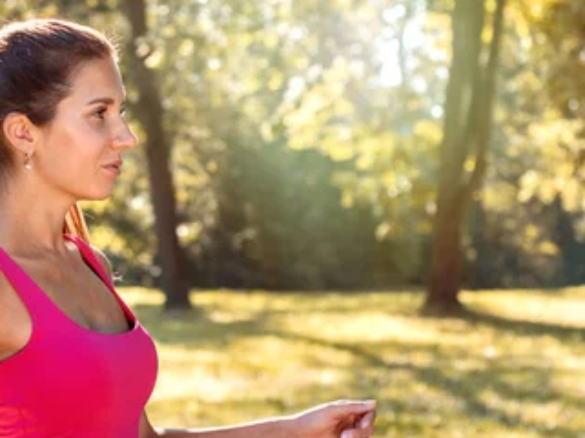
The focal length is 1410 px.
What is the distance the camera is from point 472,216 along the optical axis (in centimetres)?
4526

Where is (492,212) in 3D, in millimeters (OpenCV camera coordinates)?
(6586, -202, 46548)

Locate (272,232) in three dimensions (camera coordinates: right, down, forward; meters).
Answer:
(-0.56, 0.38, 39.35)

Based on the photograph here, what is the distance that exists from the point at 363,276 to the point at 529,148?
26.9ft

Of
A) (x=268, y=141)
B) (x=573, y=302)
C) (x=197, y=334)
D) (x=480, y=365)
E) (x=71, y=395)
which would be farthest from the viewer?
(x=268, y=141)

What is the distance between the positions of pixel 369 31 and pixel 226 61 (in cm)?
2788

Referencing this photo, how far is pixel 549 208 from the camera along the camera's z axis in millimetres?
52829

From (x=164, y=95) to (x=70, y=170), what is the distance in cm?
2619

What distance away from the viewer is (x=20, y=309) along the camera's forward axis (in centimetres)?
253

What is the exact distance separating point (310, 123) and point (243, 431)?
2459 centimetres

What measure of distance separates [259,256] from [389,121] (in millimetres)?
9765

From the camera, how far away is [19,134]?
273cm

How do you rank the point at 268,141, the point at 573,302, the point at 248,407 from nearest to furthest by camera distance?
1. the point at 248,407
2. the point at 573,302
3. the point at 268,141

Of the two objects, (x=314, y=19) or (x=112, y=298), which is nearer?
(x=112, y=298)

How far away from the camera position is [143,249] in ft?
107

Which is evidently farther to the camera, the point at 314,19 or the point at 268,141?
the point at 314,19

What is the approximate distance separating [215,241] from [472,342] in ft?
65.4

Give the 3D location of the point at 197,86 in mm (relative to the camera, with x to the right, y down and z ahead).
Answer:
(-2020, -2810, 30041)

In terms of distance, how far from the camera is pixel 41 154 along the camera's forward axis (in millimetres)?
2748

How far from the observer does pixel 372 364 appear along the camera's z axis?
57.7ft

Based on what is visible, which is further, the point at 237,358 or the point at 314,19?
the point at 314,19

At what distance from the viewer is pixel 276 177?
39611 millimetres

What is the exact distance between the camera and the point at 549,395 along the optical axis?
14.8 metres
